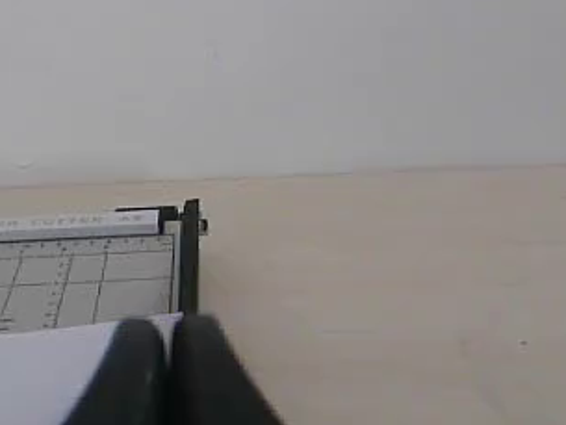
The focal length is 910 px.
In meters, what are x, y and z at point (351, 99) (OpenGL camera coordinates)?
(0.050, 0.083, -0.678)

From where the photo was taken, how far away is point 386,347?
511 millimetres

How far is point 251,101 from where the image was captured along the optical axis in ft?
2.213

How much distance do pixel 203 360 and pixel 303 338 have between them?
419mm

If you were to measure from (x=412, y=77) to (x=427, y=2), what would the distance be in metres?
0.055

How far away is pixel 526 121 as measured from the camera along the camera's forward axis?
27.36 inches

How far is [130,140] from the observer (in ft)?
2.245

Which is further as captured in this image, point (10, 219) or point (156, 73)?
point (156, 73)

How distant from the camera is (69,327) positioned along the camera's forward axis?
46.2cm

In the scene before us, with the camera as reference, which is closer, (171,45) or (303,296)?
(303,296)

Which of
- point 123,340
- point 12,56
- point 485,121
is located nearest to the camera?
point 123,340

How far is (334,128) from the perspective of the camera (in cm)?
68.9

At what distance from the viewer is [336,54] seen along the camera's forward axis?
26.04 inches

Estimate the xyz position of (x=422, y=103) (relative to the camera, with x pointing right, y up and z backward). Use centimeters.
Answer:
(10.1, 8.1, -68.3)

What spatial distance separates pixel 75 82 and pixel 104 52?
33mm

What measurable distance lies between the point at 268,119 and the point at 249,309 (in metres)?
0.187

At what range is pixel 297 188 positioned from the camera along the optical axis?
2.248 ft

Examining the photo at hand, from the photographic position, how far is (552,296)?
555 mm

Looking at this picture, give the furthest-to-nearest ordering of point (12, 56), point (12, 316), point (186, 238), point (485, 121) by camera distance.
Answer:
point (485, 121) > point (12, 56) > point (186, 238) > point (12, 316)

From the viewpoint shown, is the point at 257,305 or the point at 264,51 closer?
the point at 257,305

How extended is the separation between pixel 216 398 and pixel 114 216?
1.547 ft

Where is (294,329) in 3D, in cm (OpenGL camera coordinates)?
(0.6, -6.5, -52.5)

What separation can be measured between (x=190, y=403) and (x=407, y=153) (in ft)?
2.032
